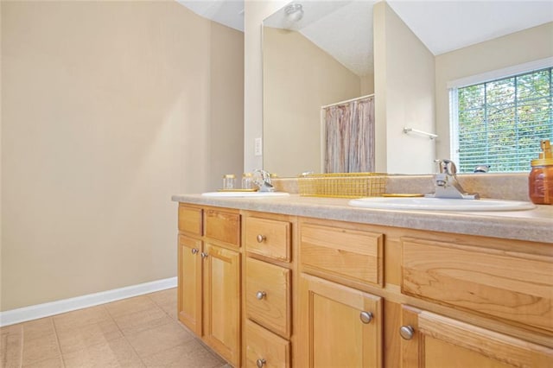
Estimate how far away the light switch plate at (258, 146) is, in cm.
223.2
